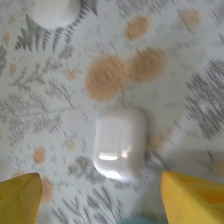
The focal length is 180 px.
Seen from the wrist camera, the white case seen at (x=119, y=142) is offset from the fingertips by 0.016 m to the right.
The gripper's remaining advance to be level with the white case seen at (x=119, y=142) is 0.050 m.
